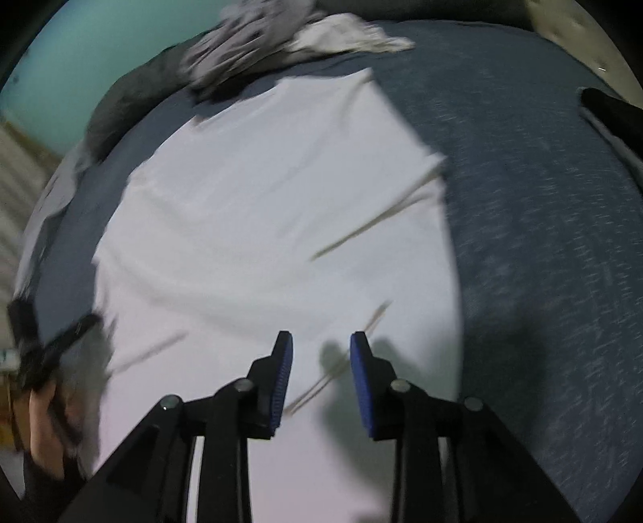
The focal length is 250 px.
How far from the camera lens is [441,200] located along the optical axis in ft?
0.575

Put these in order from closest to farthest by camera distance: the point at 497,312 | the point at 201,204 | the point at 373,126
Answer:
the point at 497,312, the point at 373,126, the point at 201,204

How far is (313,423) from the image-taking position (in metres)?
0.141

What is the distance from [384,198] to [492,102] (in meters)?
0.230

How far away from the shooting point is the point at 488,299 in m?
0.134

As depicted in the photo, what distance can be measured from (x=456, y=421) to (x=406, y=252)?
11.9 centimetres

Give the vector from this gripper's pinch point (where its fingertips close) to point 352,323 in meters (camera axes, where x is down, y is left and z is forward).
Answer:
(-0.005, -0.019, 0.030)

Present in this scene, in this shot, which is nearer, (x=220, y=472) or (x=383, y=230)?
(x=220, y=472)

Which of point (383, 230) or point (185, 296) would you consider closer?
point (383, 230)

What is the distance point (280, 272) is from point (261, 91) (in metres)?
0.384

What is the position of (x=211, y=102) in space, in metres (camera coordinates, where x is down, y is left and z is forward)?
(-0.385, 0.246, 0.412)

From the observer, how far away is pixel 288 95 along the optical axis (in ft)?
0.980

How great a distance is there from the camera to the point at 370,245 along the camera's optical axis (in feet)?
0.578

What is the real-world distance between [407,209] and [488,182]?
3.27 inches

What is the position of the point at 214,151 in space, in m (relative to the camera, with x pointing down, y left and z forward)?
(-0.174, 0.150, 0.292)

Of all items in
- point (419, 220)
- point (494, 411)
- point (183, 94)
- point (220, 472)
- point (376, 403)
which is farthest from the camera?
point (183, 94)

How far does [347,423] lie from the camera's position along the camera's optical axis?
0.135m

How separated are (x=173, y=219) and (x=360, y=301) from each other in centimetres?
24.4

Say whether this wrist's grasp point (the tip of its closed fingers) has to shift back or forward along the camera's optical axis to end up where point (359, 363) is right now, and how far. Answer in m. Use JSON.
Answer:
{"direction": "back", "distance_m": 0.029}

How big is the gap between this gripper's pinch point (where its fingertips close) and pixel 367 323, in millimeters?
39

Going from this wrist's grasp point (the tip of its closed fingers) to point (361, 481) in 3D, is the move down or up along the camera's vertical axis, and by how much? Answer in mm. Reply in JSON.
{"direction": "down", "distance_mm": 95}

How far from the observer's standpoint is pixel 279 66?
14.91 inches

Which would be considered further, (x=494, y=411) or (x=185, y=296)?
(x=185, y=296)

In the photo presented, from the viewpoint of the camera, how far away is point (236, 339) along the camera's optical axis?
0.183 meters

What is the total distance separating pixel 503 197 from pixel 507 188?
13mm

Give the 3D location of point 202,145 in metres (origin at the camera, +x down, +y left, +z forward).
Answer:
(-0.202, 0.185, 0.313)

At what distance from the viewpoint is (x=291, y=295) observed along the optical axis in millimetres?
183
